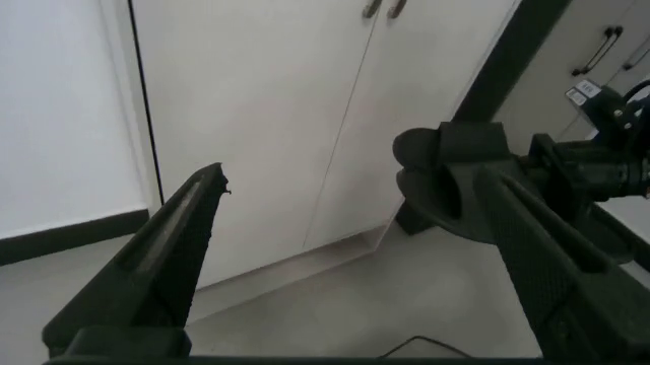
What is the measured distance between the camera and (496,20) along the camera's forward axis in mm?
526

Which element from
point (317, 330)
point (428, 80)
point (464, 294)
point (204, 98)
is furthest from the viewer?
point (464, 294)

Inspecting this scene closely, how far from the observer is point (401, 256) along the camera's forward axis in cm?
98.3

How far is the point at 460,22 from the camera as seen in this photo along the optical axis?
50.0 cm

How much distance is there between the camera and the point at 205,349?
26.91 inches

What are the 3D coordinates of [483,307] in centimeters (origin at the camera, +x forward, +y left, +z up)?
(94.3, -46.2, -34.5)

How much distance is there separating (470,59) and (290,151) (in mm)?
357

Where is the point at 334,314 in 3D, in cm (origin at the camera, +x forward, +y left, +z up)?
(81.6, -2.9, -31.4)

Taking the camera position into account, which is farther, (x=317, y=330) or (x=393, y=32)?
(x=317, y=330)

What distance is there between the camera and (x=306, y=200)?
60.9cm

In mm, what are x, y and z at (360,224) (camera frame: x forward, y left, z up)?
(809, -90, -90)

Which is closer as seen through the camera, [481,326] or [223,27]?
[223,27]

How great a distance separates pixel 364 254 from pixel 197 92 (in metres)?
0.714

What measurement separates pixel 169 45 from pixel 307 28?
0.483 feet

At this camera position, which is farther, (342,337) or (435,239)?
(435,239)

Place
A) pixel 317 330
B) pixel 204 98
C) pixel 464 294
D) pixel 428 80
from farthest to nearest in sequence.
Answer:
1. pixel 464 294
2. pixel 317 330
3. pixel 428 80
4. pixel 204 98

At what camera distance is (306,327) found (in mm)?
776

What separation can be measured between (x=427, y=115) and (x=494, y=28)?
172 millimetres

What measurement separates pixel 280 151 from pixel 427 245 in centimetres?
71.6

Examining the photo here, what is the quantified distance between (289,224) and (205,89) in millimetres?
346

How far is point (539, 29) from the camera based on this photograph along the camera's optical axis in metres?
0.520

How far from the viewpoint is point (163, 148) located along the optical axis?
0.365 m

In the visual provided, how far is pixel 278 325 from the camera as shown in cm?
76.3
